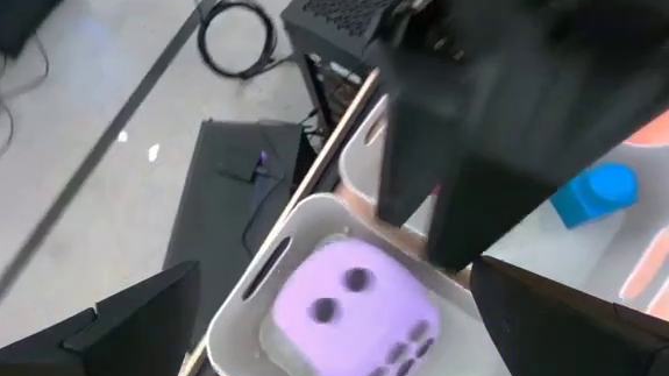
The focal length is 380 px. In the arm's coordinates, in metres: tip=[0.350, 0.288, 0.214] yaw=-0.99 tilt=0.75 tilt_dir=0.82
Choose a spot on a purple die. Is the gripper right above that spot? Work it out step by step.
Purple die: pixel (355, 311)
Going straight down, the gripper lands at: (362, 310)
Gap right in the image ≈ -0.004 m
Gap up in the image ≈ -0.001 m
Image right, in the arm's axes = (cos(yaw), sin(yaw)) = (cos(-0.99), sin(-0.99)) = (0.549, -0.836)
Image up, in the arm's axes = (-sin(yaw), cos(yaw)) = (0.836, 0.549)
Move = gap right · image right + gap up · image up = -0.004 · (0.549, -0.836) + (-0.001) · (0.836, 0.549) = (-0.003, 0.003) m
New position = tip + move = (0.350, 0.288) + (-0.003, 0.003) = (0.347, 0.291) m
Distance to move = √((-0.003)² + 0.003²) = 0.004 m
Lined up (within 0.02 m)? 0.004 < 0.02, so yes
